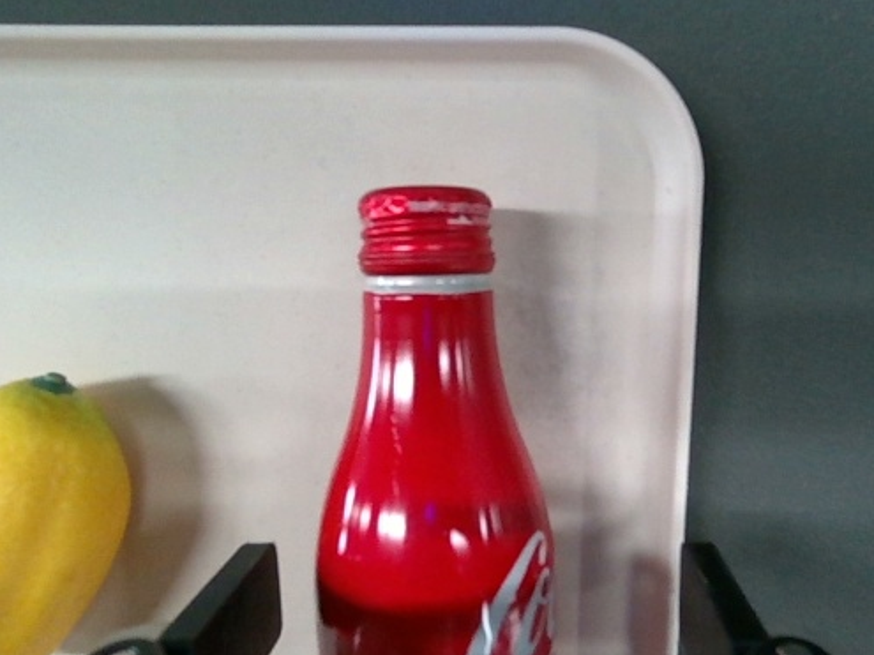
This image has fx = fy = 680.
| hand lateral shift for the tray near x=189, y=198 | left by 0.075 meters |
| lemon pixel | x=20, y=518 |
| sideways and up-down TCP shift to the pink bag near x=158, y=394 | can't see any pink bag |
